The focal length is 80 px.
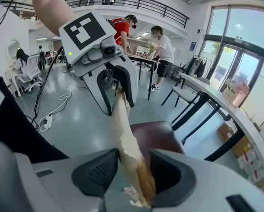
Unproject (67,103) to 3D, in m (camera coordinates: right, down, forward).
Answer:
(-1.080, -0.056, 1.116)

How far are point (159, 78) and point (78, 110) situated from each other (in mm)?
1861

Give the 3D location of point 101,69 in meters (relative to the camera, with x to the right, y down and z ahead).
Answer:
(-0.058, -0.070, 0.138)

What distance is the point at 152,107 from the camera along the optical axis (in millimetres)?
1424

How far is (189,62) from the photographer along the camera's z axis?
290.5 cm

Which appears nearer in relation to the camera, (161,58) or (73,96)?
(73,96)

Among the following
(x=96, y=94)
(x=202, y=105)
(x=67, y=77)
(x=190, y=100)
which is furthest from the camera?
(x=67, y=77)

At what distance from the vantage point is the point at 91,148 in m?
0.691

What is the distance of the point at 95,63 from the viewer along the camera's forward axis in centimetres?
13.3

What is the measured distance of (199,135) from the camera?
105.4 cm

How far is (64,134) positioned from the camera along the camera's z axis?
71.8 centimetres

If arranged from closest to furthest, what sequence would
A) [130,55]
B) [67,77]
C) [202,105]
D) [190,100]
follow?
1. [202,105]
2. [190,100]
3. [130,55]
4. [67,77]

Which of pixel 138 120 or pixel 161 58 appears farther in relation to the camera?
pixel 161 58

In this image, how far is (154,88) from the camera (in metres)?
2.033

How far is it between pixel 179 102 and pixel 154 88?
74.3 centimetres

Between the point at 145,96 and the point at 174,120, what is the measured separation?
78.8 centimetres

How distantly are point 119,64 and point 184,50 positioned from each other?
16.503 feet

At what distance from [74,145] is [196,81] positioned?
3.862ft

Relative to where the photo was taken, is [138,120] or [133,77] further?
[138,120]

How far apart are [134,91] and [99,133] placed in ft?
2.845

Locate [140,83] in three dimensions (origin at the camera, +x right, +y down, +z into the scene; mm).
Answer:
(235, -639, 2221)

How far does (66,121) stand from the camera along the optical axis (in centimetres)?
85.2

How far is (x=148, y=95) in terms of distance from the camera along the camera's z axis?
5.115 feet
